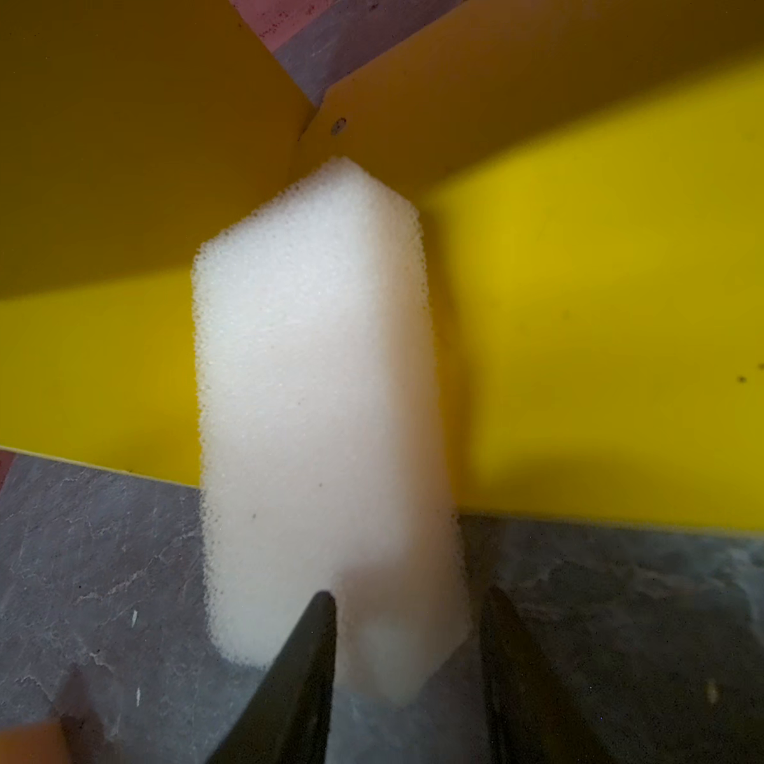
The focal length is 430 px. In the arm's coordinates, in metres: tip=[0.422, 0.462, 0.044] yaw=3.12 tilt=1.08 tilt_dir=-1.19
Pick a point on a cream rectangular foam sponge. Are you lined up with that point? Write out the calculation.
Cream rectangular foam sponge: at (326, 497)
Going straight down, the gripper lands at: (438, 614)
Error right in the picture ≈ -0.020 m
Error up in the picture ≈ 0.027 m
Picture right, in the arm's axes = (cos(yaw), sin(yaw)) = (cos(3.12), sin(3.12)) = (-1.000, 0.022)
Picture up, in the arm's axes = (-sin(yaw), cos(yaw)) = (-0.022, -1.000)
Move = error right × picture right + error up × picture up = -0.020 × (-1.000, 0.022) + 0.027 × (-0.022, -1.000) = (0.019, -0.027) m
Target = tip + move = (0.422, 0.462) + (0.019, -0.027) = (0.441, 0.435) m
Distance to move = √(0.019² + (-0.027)²) = 0.033 m
Lined up (within 0.02 m)? 0.033 ≥ 0.02, so no
